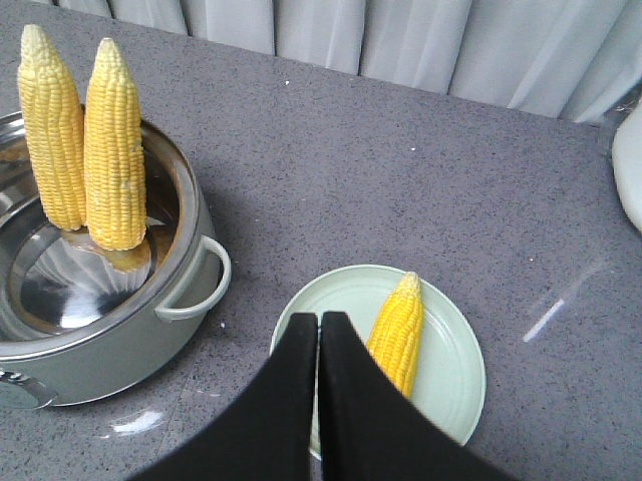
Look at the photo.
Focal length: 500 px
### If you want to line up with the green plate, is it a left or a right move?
right

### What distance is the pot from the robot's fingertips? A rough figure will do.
396 millimeters

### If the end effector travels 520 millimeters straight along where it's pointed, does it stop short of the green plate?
no

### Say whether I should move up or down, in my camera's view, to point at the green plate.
down

